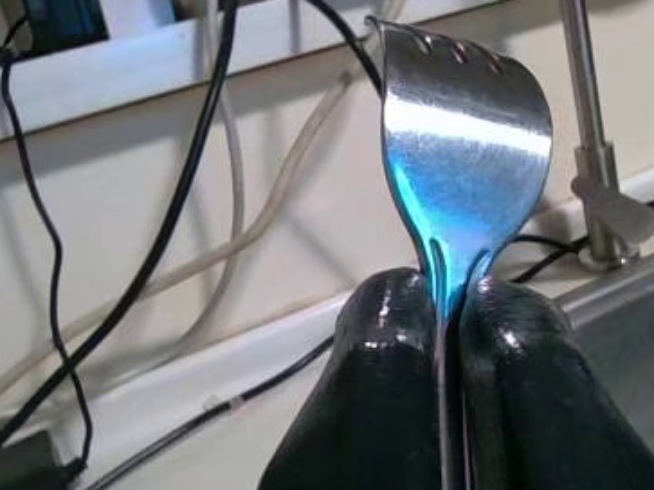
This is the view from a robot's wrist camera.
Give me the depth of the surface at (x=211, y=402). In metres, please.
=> 0.481 m
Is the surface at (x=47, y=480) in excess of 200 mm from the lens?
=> yes
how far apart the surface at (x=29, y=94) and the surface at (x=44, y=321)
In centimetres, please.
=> 13.8 cm
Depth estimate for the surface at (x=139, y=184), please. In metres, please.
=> 0.461 m
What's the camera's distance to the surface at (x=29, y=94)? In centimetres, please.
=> 40.7 cm
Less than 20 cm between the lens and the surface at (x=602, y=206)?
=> no
